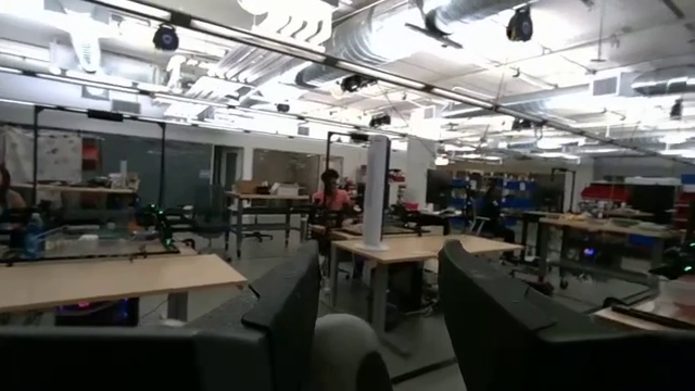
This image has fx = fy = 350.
Q: Distance of pixel <24, 214> from camera < 5 m? Format: JSON
A: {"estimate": true}
Q: Depth estimate for pixel <450, 154>, please. In meters, please. Format: JSON
A: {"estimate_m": 4.98}
Q: Quick one: depth of pixel <324, 73> in meters? Format: JSON
A: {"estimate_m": 3.87}
Q: Which sits in front relative to the camera, pixel <614, 19> or pixel <450, 365>? Format: JSON
A: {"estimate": "pixel <450, 365>"}
Q: How far is pixel <418, 40> from where the picture was taken in meters? Format: JSON
A: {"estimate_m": 3.01}
Q: How far is pixel <450, 365> located from pixel <450, 154> in meters? Format: JSON
A: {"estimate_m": 3.11}
